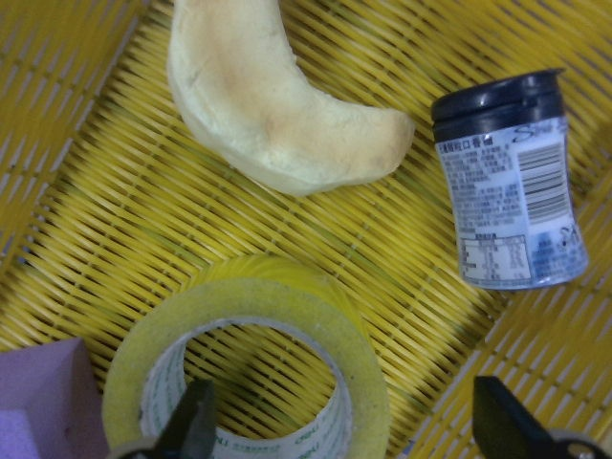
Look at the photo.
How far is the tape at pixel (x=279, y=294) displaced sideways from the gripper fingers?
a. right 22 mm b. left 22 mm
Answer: b
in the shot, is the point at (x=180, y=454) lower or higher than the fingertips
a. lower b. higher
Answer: a
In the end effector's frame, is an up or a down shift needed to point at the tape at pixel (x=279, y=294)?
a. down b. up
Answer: b
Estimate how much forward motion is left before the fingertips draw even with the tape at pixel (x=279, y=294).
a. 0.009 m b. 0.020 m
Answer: a
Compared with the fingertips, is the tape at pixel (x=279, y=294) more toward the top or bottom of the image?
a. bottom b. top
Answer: b
